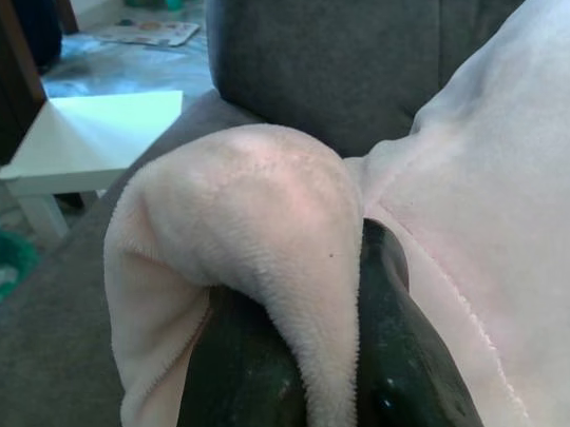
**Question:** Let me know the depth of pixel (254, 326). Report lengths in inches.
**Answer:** 2.3 inches

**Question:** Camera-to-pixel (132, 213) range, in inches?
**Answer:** 3.0 inches

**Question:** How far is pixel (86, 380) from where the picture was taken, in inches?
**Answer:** 10.3 inches

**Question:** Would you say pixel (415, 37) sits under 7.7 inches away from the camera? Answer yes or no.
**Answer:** no

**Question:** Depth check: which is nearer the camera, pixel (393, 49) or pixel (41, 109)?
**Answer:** pixel (393, 49)

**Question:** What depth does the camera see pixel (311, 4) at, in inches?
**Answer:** 19.1 inches

